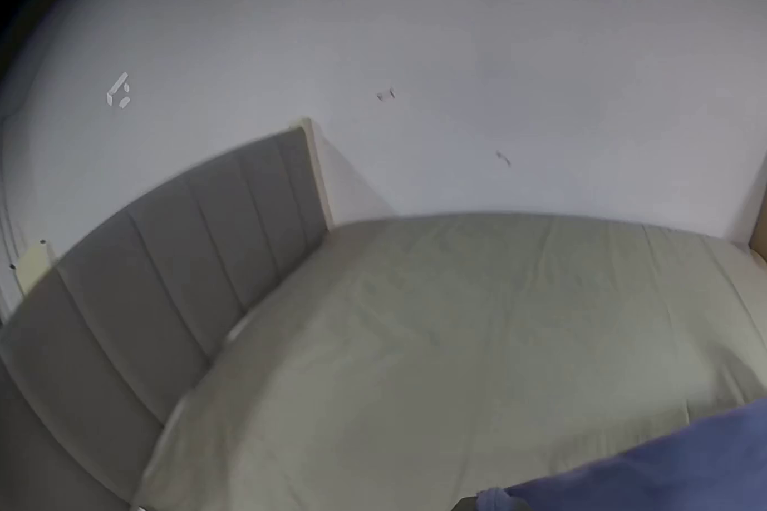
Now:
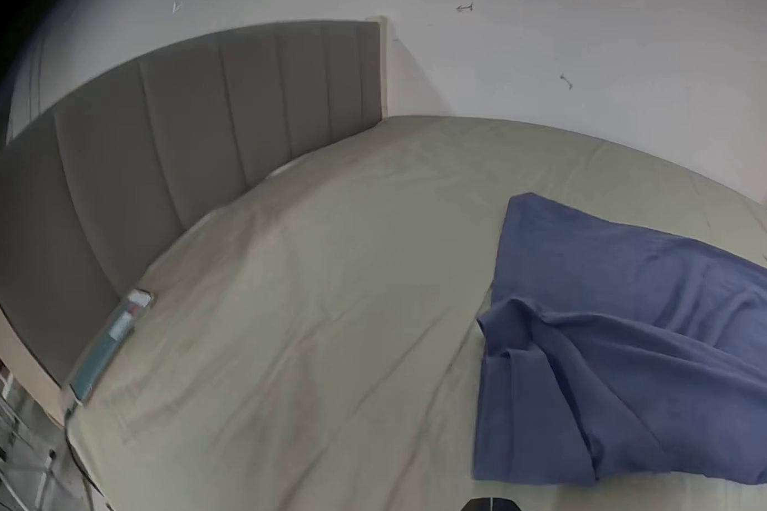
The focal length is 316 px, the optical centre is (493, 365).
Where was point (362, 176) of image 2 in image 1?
[311, 354]
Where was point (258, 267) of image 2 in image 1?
[245, 503]
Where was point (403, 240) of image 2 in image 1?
[361, 468]
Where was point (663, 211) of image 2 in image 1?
[618, 326]
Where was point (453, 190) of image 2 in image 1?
[399, 374]
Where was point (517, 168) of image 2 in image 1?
[461, 310]
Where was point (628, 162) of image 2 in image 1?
[580, 246]
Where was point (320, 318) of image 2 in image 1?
out of view
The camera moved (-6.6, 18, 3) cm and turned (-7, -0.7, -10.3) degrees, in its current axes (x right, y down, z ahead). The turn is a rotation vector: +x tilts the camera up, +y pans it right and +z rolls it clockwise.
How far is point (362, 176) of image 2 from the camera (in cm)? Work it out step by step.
Match in image 1: (311, 354)
Lens distortion: too large to triangulate
Estimated depth ≈ 42.4 cm
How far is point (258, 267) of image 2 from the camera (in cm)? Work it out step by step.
Match in image 1: (245, 503)
Lens distortion: too large to triangulate
Estimated depth ≈ 26.7 cm
